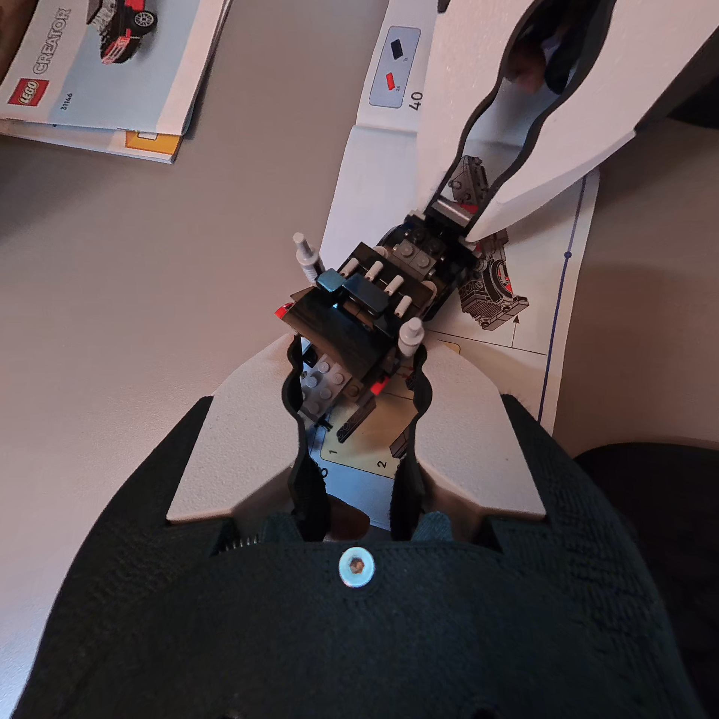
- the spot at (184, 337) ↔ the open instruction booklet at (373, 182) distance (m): 0.129
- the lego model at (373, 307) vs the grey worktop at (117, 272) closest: lego model
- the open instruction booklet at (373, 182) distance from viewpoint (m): 0.161
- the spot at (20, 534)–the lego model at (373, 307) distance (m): 0.205
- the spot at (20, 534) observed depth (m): 0.147
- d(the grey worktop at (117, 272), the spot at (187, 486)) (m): 0.157
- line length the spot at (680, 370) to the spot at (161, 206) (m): 0.273
